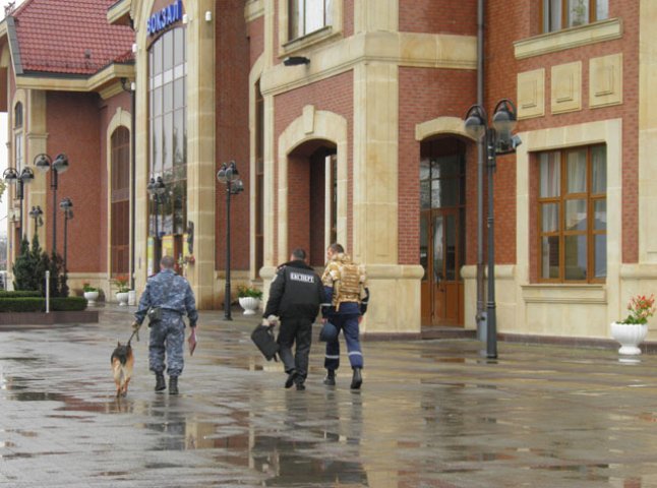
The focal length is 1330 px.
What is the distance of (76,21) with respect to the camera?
65.6 m

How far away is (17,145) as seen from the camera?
6856cm

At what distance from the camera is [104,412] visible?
14.1 meters

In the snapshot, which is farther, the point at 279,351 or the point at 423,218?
the point at 423,218

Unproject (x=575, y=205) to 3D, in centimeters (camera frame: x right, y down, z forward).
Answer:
(492, -76, 2664)

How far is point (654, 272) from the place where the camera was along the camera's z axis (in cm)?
2459

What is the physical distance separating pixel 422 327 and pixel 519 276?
310 cm

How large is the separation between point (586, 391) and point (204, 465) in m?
7.59

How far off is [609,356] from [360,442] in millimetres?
12817

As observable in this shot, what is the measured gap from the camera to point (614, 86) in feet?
83.5

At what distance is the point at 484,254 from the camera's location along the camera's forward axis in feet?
95.0

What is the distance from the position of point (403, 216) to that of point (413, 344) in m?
2.86

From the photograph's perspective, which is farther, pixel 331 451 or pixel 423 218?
pixel 423 218

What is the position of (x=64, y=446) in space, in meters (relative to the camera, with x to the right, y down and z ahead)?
(-2.23, 1.71, 11.27)

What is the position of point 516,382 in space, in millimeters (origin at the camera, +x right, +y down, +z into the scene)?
(2520, 1864, 17922)

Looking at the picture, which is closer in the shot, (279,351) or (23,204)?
(279,351)

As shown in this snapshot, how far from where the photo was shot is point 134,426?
12828 millimetres

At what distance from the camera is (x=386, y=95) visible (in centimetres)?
2816

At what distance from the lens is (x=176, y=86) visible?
49000 millimetres

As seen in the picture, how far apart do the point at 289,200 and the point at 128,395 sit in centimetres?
1686

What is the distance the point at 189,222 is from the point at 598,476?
36876mm

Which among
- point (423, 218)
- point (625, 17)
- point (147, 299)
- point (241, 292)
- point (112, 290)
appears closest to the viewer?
point (147, 299)

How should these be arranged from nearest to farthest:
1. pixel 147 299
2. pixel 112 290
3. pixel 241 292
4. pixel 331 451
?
pixel 331 451
pixel 147 299
pixel 241 292
pixel 112 290
